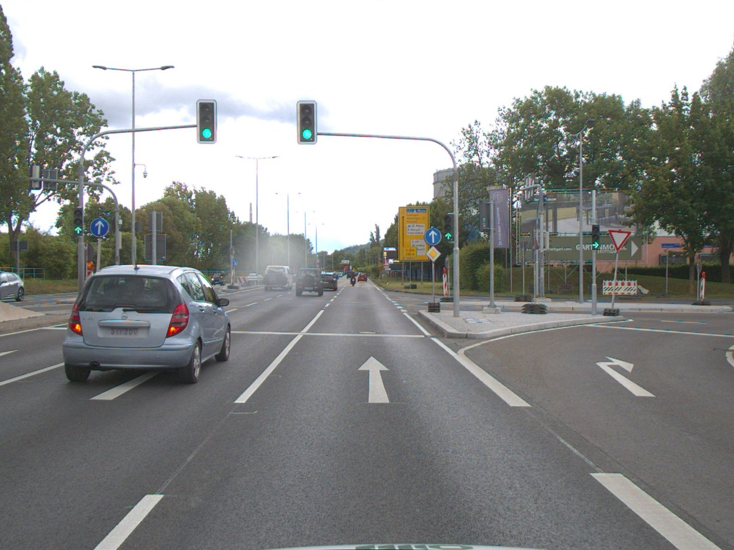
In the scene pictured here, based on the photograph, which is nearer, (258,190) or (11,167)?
(11,167)

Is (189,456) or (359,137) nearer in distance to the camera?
(189,456)

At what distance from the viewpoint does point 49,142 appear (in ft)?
244

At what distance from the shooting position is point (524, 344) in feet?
55.0

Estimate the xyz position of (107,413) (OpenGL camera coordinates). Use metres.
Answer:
(-2.85, -1.45, -8.17)

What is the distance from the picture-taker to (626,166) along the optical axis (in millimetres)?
49282

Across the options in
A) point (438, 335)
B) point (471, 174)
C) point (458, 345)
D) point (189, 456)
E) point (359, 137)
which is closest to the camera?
point (189, 456)

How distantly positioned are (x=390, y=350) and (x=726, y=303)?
105ft

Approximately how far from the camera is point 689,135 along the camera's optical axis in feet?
160

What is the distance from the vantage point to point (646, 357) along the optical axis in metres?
14.5

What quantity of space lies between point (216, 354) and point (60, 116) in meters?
66.1

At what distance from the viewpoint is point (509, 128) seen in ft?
193

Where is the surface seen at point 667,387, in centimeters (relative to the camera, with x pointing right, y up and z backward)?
(429, -153, -1052)

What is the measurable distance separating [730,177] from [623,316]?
72.1 ft

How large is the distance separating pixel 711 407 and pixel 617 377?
2.52 metres

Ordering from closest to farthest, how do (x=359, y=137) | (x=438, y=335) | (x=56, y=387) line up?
(x=56, y=387) < (x=438, y=335) < (x=359, y=137)

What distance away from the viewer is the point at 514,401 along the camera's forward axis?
907cm

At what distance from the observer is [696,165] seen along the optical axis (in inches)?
1798

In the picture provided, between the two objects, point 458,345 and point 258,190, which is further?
point 258,190

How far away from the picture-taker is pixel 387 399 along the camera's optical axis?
914 centimetres

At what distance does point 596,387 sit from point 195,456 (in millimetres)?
6171

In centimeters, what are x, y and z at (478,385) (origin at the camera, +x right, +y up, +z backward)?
(156, -148, -1034)

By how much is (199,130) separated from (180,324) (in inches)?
621
